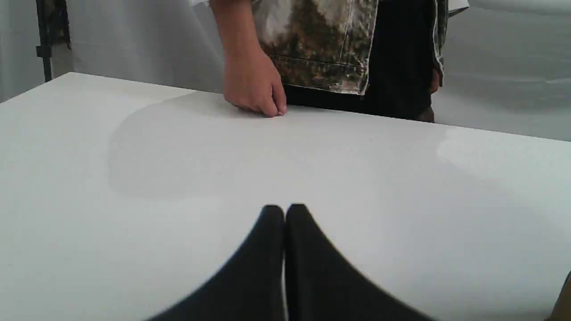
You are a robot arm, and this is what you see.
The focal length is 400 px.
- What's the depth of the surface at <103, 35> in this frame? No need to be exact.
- Roughly 116 centimeters.
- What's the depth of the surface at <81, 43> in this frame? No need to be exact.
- Roughly 117 centimeters.
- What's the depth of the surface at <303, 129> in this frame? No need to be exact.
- Roughly 63 centimeters.
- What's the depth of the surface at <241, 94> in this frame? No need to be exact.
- Roughly 64 centimeters.
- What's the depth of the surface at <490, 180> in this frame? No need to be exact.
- Roughly 53 centimeters.
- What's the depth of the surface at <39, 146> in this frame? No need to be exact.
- Roughly 54 centimeters.
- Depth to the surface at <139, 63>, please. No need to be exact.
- The depth is 119 centimeters.
